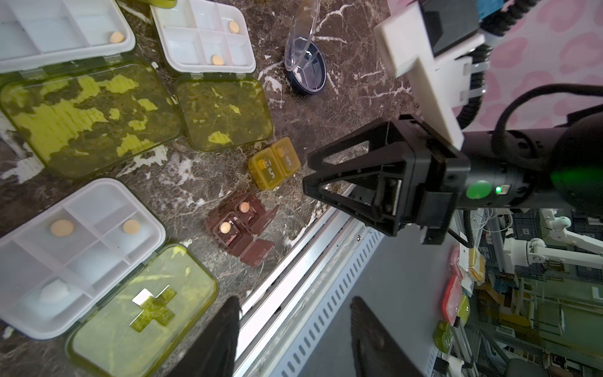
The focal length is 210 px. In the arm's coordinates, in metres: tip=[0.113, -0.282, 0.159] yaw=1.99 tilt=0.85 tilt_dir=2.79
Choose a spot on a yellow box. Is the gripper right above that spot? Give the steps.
Yellow box: pixel (283, 150)
Going straight down, the gripper lands at: (201, 254)
Gap right in the image ≈ 0.081 m
Gap up in the image ≈ 0.108 m
Image right, in the arm's axes = (cos(yaw), sin(yaw)) = (cos(1.99), sin(1.99)) = (-0.407, 0.913)
Image up, in the arm's axes = (-sin(yaw), cos(yaw)) = (-0.913, -0.407)
Move = gap right * image right + gap up * image up = 0.081 * (-0.407, 0.913) + 0.108 * (-0.913, -0.407) = (-0.132, 0.030) m
New position = tip + move = (0.113, -0.282) + (-0.132, 0.030) = (-0.019, -0.252) m
Length of the move = sqrt((-0.132)^2 + 0.030^2) = 0.135 m
Lined up (within 0.02 m)? 0.135 >= 0.02, so no
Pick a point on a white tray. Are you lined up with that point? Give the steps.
White tray: pixel (195, 35)
Going straight down, the gripper lands at: (201, 254)
Gap right in the image ≈ -0.020 m
Gap up in the image ≈ 0.198 m
Image right, in the arm's axes = (cos(yaw), sin(yaw)) = (cos(1.99), sin(1.99)) = (-0.407, 0.913)
Image up, in the arm's axes = (-sin(yaw), cos(yaw)) = (-0.913, -0.407)
Move = gap right * image right + gap up * image up = -0.020 * (-0.407, 0.913) + 0.198 * (-0.913, -0.407) = (-0.173, -0.099) m
New position = tip + move = (0.113, -0.282) + (-0.173, -0.099) = (-0.060, -0.381) m
Length of the move = sqrt((-0.173)^2 + (-0.099)^2) = 0.199 m
Lined up (within 0.02 m)? 0.199 >= 0.02, so no
